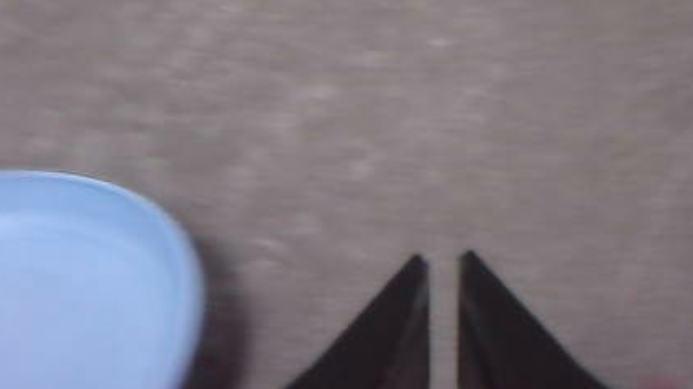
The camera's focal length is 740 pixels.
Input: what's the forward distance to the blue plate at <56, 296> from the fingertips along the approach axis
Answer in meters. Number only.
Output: 0.137
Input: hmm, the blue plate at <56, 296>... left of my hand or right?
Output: left
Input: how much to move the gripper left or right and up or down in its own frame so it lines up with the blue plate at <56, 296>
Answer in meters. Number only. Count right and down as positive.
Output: [-0.149, 0.102]
